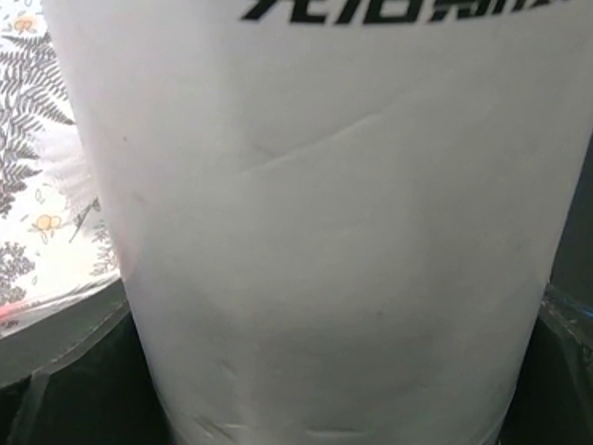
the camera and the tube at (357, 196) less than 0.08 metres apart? yes
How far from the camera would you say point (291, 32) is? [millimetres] about 52 millimetres
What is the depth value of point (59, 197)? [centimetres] about 44.6 centimetres
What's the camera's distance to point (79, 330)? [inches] about 3.8 inches
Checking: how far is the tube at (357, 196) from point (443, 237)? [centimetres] about 1.2 centimetres
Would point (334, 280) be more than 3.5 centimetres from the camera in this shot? yes
